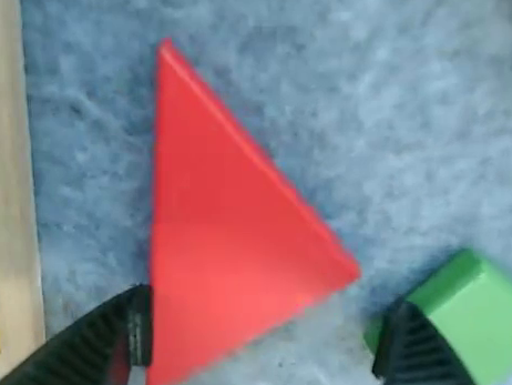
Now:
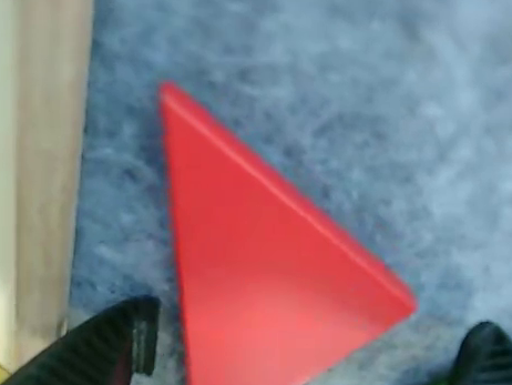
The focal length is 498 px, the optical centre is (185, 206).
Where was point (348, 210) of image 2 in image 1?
[287, 126]
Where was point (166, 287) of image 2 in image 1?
[129, 224]
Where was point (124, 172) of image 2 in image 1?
[70, 108]
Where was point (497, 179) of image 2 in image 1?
[425, 79]
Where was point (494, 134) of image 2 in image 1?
[415, 33]
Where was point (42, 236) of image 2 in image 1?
out of view
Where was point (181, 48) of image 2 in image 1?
out of view
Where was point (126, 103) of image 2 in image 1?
[61, 39]
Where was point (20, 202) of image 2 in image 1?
out of view
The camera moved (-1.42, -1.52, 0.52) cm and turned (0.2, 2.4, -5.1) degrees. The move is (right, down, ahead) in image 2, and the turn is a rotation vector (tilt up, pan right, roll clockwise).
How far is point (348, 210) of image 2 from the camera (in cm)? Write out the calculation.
Same point in image 1: (287, 126)
Lens distortion: small
With the camera's turn undone = (287, 126) rotated by (-0.2, -2.4, 5.1) degrees = (272, 137)
Shift in x = 272 − 348 = -76 px
Pixels from centre = 272 − 185 = 87 px
Depth = (focal length × move right − pixels from centre × move ahead) ÷ shift = (498 × (-1.42) − 87 × 0.52) ÷ (-76) = (-707.16 − 45.24) ÷ (-76) = -752.4 ÷ (-76) = 9.9 cm
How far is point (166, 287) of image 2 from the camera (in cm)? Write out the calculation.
Same point in image 1: (129, 224)
Lens distortion: small
With the camera's turn undone = (129, 224) rotated by (-0.2, -2.4, 5.1) degrees = (106, 220)
Shift in y = 220 − 287 = -67 px
Pixels from centre = 220 − 206 = 14 px
Depth = (focal length × move down − pixels from centre × move ahead) ÷ shift = (498 × (-1.52) − 14 × 0.52) ÷ (-67) = (-756.96 − 7.28) ÷ (-67) = -764.24 ÷ (-67) = 11.4 cm
